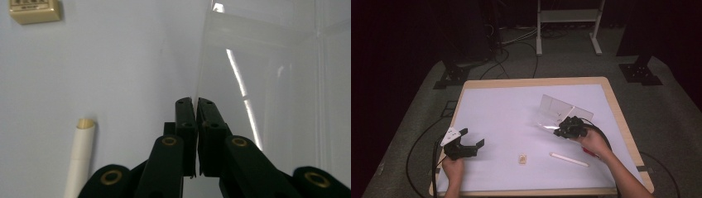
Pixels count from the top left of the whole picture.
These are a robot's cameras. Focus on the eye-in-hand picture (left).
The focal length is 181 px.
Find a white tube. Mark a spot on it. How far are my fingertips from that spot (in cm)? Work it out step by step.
Where the fingertips would meet: at (189, 109), depth ≈ 11.2 cm
White tube: at (80, 157), depth ≈ 12.4 cm
Forward = object depth − fingertip depth = 12.4 − 11.2 = 1.2 cm
Right of the fingertips ≈ -7.4 cm
Down from the fingertips ≈ 3.4 cm
Straight-line distance = √(forward² + right² + down²) = √(1.2² + (-7.4)² + 3.4²) = 8.2 cm
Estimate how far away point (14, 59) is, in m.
0.145
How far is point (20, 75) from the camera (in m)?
0.142
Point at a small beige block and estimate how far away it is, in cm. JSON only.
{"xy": [34, 10], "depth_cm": 14.5}
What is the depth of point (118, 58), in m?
0.156
